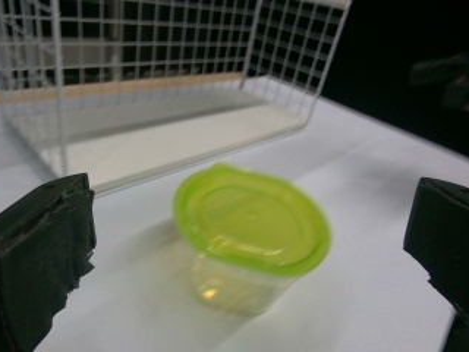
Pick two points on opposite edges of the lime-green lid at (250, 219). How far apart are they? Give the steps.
Actual span ≈ 10.3 cm
Opposite edges: (175, 197), (329, 242)
Apparent span = sqrt((329 - 175)^2 + (242 - 197)^2) = 160 px
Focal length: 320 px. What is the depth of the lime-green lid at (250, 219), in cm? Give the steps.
Distance = focal length * actual span / apparent span = 320 * 10.3 / 160 = 20.6 cm
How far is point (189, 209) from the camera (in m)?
0.207
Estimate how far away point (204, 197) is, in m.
0.223
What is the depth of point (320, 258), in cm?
18.8
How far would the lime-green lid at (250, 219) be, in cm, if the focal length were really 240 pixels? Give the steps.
Distance = focal length * actual span / apparent span = 240 * 10.3 / 160 = 15.4 cm
